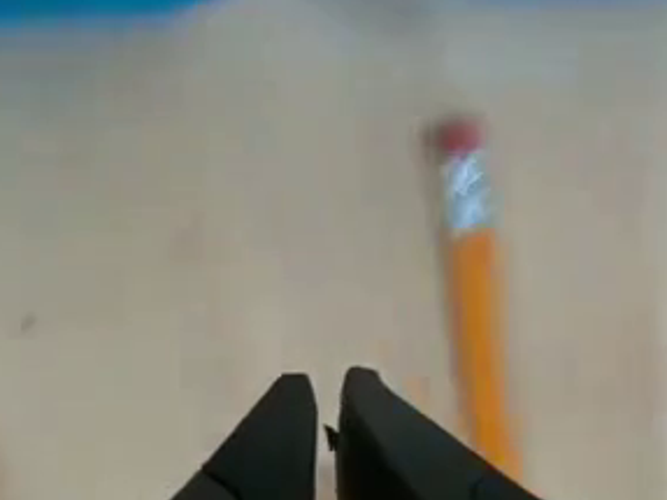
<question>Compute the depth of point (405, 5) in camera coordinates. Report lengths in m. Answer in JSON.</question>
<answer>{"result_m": 0.135}</answer>
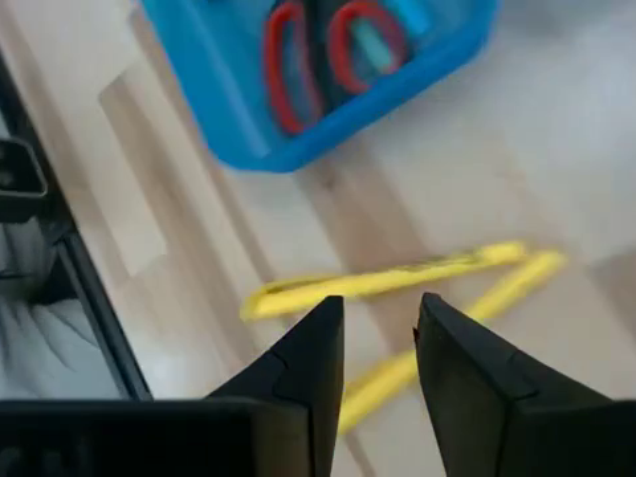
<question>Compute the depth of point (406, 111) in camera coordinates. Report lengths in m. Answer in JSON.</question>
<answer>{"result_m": 0.201}</answer>
